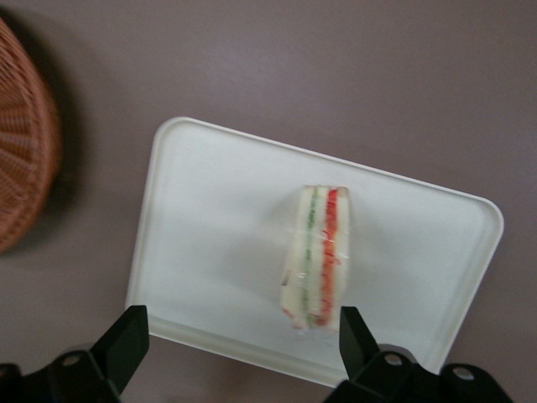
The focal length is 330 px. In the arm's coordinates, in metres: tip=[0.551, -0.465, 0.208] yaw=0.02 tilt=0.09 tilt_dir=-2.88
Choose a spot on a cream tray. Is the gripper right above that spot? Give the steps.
Cream tray: at (202, 243)
Spot straight below the gripper: (275, 218)
Offset right in the image ≈ -0.085 m
Offset up in the image ≈ -0.032 m
Image right, in the arm's axes = (cos(yaw), sin(yaw)) = (cos(0.02), sin(0.02)) = (1.000, 0.020)
Image up, in the arm's axes = (-sin(yaw), cos(yaw)) = (-0.020, 1.000)
Move = offset right * image right + offset up * image up = -0.085 * (1.000, 0.020) + (-0.032) * (-0.020, 1.000) = (-0.084, -0.034) m
Target = tip + move = (0.551, -0.465) + (-0.084, -0.034) = (0.467, -0.499) m
Length of the move = sqrt((-0.084)^2 + (-0.034)^2) = 0.091 m
Lined up (within 0.02 m)? 0.091 >= 0.02, so no
